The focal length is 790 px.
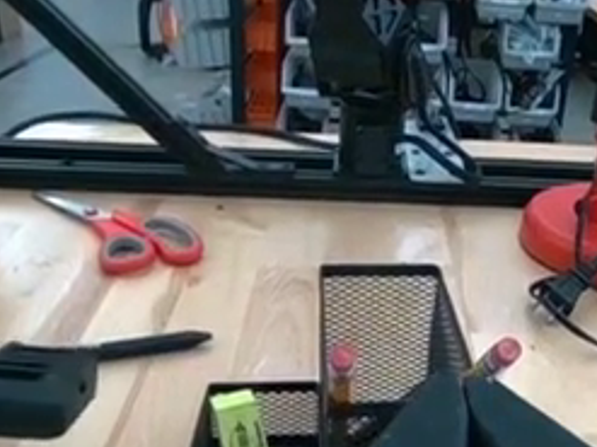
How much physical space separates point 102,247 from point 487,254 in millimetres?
279

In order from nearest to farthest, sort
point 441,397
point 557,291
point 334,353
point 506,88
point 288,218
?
point 441,397
point 334,353
point 557,291
point 288,218
point 506,88

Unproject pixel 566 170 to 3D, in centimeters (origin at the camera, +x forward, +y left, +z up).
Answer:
(69.8, -24.6, 4.9)

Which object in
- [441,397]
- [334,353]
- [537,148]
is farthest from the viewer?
[537,148]

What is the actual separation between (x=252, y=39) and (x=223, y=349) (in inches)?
84.09

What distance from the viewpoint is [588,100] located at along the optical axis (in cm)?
253.6

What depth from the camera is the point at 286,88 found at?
2357 mm

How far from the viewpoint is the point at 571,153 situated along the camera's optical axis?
759 millimetres

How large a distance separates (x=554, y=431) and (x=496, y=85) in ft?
7.24

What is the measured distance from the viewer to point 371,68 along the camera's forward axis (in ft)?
2.02

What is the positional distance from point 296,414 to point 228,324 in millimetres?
124

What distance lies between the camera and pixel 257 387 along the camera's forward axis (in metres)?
0.37

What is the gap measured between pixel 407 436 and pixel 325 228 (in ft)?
1.77

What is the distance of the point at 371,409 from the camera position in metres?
0.35

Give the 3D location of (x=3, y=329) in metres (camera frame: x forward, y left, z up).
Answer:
(0.482, 0.174, -0.064)

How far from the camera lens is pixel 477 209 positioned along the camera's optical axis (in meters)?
0.66

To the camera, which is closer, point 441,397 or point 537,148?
point 441,397

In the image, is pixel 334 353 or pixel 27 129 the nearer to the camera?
pixel 334 353

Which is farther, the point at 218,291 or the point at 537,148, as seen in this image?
the point at 537,148

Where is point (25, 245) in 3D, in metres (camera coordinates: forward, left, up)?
(0.589, 0.195, -0.017)

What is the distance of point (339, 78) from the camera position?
63.3 centimetres

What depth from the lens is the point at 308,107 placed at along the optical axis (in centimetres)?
235.5

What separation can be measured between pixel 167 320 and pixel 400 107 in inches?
11.07
